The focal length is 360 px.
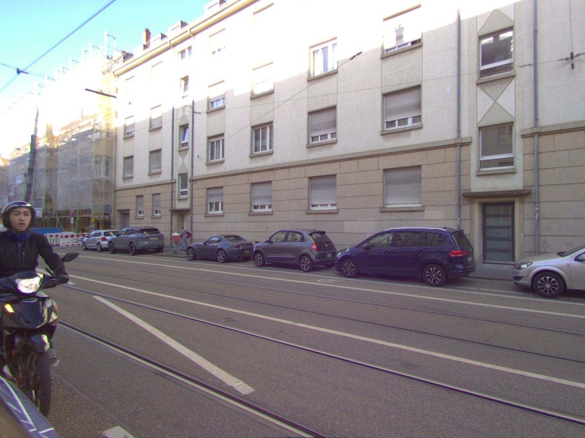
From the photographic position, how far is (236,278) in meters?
11.1

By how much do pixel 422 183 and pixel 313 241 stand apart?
4.99 metres

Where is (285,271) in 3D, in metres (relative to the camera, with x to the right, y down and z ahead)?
(-0.27, 1.95, 14.02)

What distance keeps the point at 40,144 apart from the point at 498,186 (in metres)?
43.1

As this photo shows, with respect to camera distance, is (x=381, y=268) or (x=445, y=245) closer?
(x=445, y=245)

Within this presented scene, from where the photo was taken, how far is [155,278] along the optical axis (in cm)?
1094

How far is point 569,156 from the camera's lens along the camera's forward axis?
37.1ft

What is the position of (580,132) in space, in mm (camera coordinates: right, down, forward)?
(9055, -2659, 11141)

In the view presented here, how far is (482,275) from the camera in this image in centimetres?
1144

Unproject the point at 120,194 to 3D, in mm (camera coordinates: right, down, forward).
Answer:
(-14319, -1976, 31074)

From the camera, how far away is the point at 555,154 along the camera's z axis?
455 inches

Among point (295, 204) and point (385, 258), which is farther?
point (295, 204)

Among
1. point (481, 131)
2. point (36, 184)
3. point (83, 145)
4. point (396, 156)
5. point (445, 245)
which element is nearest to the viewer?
point (445, 245)

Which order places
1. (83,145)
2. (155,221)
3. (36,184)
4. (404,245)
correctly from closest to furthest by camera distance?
(404,245), (155,221), (83,145), (36,184)

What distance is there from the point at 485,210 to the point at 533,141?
2759 millimetres

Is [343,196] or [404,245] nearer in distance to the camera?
[404,245]

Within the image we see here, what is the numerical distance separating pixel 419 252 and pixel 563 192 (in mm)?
5489

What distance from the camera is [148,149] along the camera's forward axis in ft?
93.3

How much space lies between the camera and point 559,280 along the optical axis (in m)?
8.39

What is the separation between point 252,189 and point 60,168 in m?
24.0

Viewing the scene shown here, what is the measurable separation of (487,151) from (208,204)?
1622cm

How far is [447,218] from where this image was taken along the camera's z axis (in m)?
13.7

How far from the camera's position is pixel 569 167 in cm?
1129
